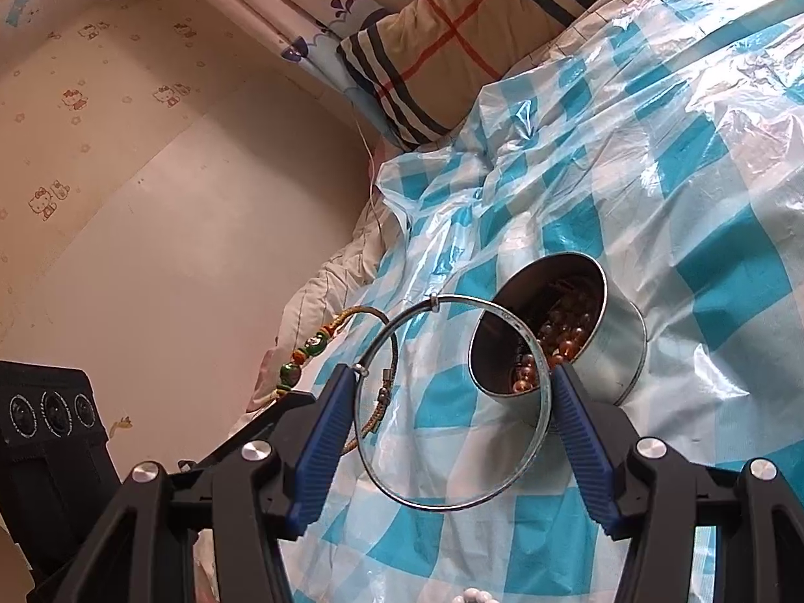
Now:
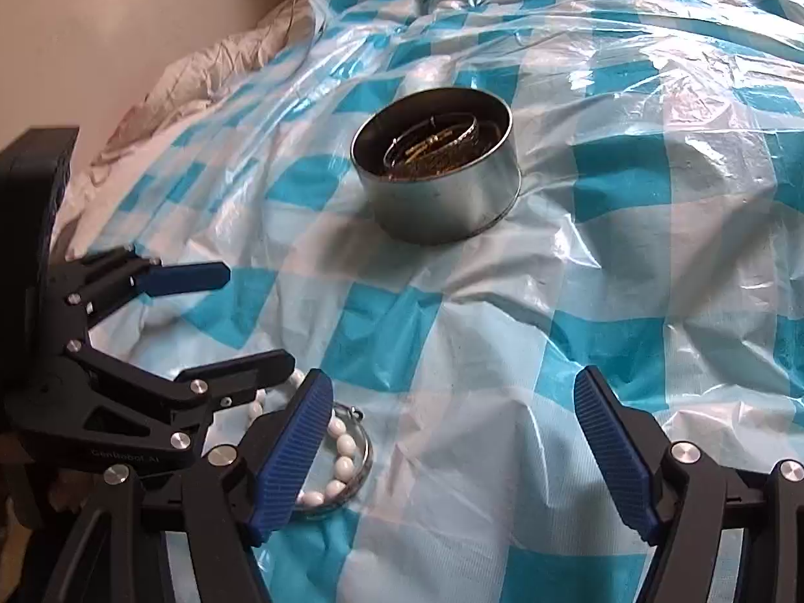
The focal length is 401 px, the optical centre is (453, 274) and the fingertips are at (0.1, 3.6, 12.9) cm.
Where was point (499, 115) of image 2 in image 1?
[593, 273]
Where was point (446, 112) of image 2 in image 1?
[547, 284]
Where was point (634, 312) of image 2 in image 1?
[793, 436]
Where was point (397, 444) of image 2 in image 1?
out of view
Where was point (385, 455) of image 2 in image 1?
out of view
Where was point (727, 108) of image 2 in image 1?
[793, 124]
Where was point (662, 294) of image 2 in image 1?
out of view
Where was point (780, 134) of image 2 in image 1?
out of view
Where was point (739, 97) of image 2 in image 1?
[796, 97]
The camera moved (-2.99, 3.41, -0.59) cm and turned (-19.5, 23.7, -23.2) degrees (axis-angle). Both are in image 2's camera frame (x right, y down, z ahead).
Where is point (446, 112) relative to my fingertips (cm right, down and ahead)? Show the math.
In image 1: (547, 284)
Lens distortion: small
Without the rotation = (547, 284) rotated by (19.5, -23.7, 23.2) degrees = (399, 149)
Parallax in x = 399 - 446 = -47 px
Pixels from centre = 399 - 453 = -54 px
Depth = (focal length · move right - pixels from centre · move ahead) / parallax = (401 · (-2.99) - (-54) · (-0.59)) / (-47) = (-1198.99 - 31.86) / (-47) = -1230.85 / (-47) = 26.2 cm
Right of the camera ≈ -0.5 cm
Down from the camera ≈ -11.2 cm
From the fingertips = (right, down, depth) - fingertips = (-0.5, -11.2, 26.2) - (0.1, 3.6, 12.9) = (-0.6, -14.8, 13.3) cm
Would the fingertips close on that exact spot? no
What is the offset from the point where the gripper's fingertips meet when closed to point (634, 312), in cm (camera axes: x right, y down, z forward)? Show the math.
In image 1: (793, 436)
Lens distortion: too large to triangulate
Estimated depth ≈ 15.9 cm
Right of the camera ≈ 7.7 cm
Down from the camera ≈ 1.7 cm
From the fingertips = (right, down, depth) - fingertips = (7.7, 1.7, 15.9) - (0.1, 3.6, 12.9) = (7.6, -1.9, 3.0) cm
Would the fingertips close on that exact spot? no
